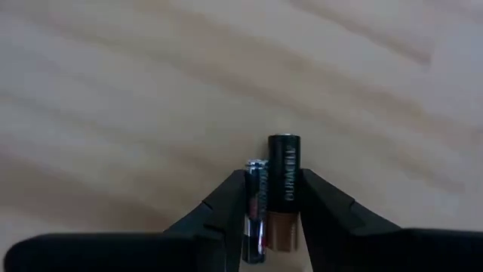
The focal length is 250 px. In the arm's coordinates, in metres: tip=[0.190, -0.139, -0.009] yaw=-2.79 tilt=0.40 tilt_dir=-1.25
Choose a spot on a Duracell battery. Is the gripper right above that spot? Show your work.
Duracell battery: at (284, 143)
Going straight down, the gripper lands at: (267, 179)
Offset right in the picture ≈ 0.006 m
Offset up in the picture ≈ 0.016 m
Picture right, in the arm's axes = (cos(yaw), sin(yaw)) = (cos(-2.79), sin(-2.79)) = (-0.939, -0.344)
Picture up, in the arm's axes = (-sin(yaw), cos(yaw)) = (0.344, -0.939)
Move = offset right × picture right + offset up × picture up = 0.006 × (-0.939, -0.344) + 0.016 × (0.344, -0.939) = (0.000, -0.017) m
Target = tip + move = (0.190, -0.139) + (0.000, -0.017) = (0.190, -0.156) m
Length of the move = √(0.000² + (-0.017)²) = 0.017 m
Lined up (within 0.02 m)? 0.017 < 0.02, so yes
